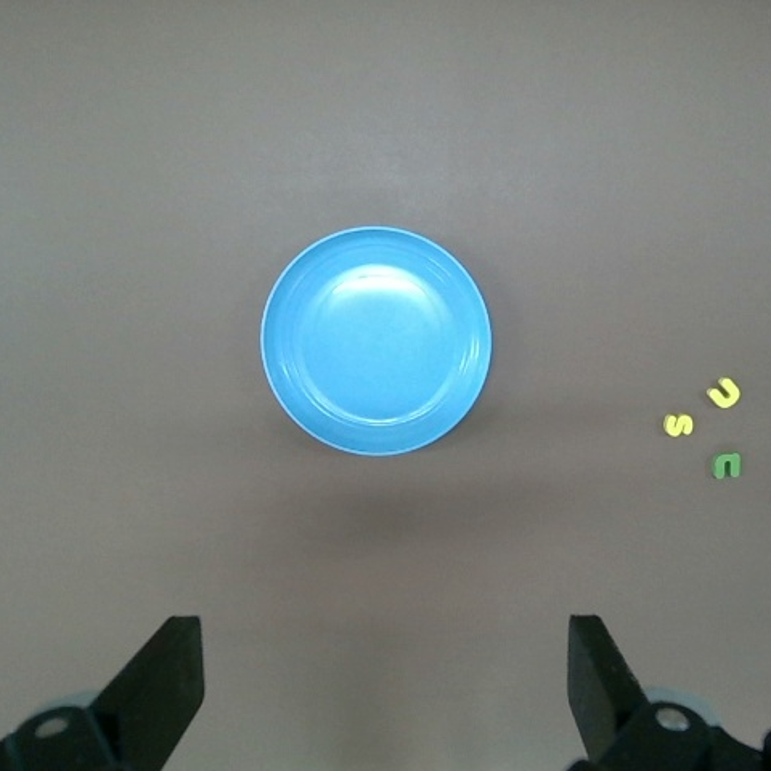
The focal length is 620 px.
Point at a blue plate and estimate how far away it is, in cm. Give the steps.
Location: (376, 333)
Edge pixels: (262, 341), (490, 341)
Size in the image = 490 - 262 = 228 px
Actual size ~ 19.7 cm
Distance = focal length * actual size / size in the image = 620 * 19.7 / 228 = 53.6 cm
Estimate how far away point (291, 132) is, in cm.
53.1
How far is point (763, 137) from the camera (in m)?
0.54
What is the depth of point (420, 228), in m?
0.55
